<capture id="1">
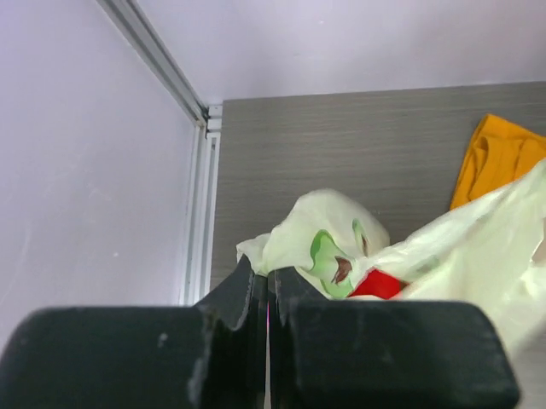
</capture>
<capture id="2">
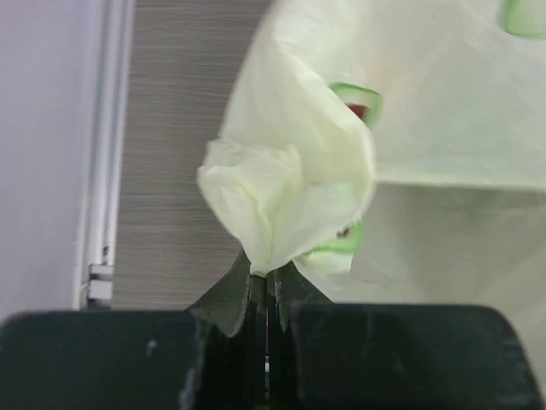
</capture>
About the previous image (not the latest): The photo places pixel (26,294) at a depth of 30.6 cm.
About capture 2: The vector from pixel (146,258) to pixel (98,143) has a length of 16.4 cm.
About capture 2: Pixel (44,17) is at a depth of 39.1 cm.
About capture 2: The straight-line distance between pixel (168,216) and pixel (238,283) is 34.3 cm.
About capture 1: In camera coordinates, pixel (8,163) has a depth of 28.8 cm.
